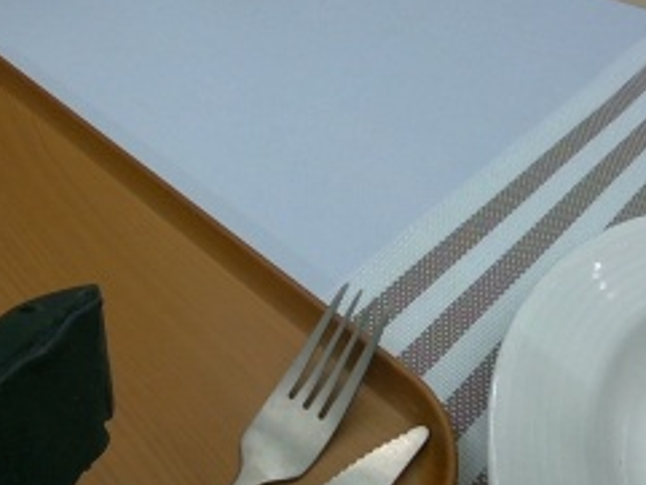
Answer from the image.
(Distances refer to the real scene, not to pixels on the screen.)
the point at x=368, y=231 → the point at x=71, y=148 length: 148 mm
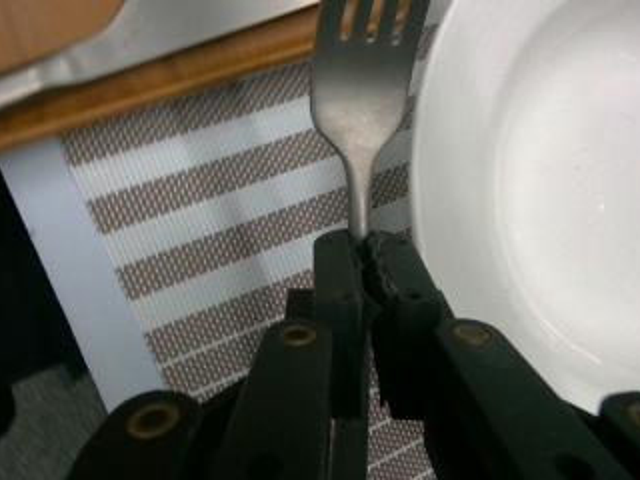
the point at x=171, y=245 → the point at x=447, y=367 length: 103 mm
